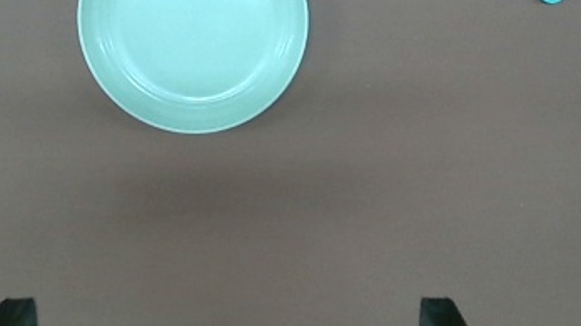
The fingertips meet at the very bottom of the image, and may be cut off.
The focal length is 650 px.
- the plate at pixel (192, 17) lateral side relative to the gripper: left
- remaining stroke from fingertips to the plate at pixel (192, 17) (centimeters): 42.2
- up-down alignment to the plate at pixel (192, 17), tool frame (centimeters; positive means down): -7.0
